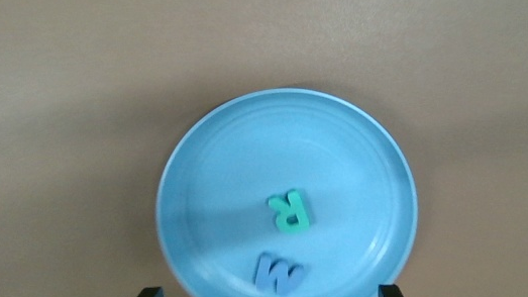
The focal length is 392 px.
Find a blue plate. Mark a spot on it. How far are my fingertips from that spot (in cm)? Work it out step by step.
Where the fingertips would meet: at (272, 293), depth ≈ 16.4 cm
Blue plate: at (215, 180), depth ≈ 30.8 cm
Ahead = object depth - fingertip depth = 30.8 - 16.4 = 14.4 cm
Right of the fingertips ≈ -5.4 cm
Down from the fingertips ≈ -3.7 cm
Distance = √(ahead² + right² + down²) = √(14.4² + (-5.4)² + (-3.7)²) = 15.8 cm
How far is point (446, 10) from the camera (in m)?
0.293
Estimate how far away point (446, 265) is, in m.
0.340
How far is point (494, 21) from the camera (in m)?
0.296
